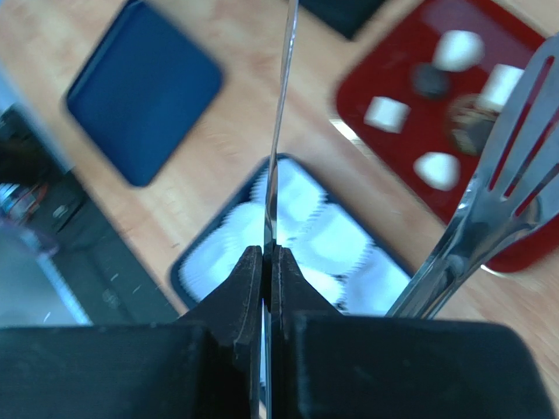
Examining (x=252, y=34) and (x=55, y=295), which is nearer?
(x=252, y=34)

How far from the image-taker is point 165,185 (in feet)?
1.488

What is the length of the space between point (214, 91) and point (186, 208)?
140 millimetres

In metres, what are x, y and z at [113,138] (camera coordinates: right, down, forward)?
(-0.216, -0.092, 0.479)

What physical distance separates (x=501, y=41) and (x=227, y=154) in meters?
0.284

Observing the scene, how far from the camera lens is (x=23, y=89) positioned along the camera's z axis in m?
0.535

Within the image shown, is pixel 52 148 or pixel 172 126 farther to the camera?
pixel 52 148

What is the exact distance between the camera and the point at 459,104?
0.346m

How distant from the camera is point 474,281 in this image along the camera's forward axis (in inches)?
13.59

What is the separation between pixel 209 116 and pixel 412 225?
9.94 inches

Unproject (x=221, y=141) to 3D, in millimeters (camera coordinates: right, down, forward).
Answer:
(-67, -79, 429)

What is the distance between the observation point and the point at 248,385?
6.3cm

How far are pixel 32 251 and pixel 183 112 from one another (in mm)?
305

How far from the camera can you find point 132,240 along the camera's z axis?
18.45 inches

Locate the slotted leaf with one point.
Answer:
[545,131]

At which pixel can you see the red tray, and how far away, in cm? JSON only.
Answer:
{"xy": [353, 87], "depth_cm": 37.7}

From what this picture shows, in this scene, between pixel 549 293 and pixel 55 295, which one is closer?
pixel 549 293

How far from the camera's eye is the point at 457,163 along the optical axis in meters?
0.346

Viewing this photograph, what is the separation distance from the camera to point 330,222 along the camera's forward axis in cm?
35.6
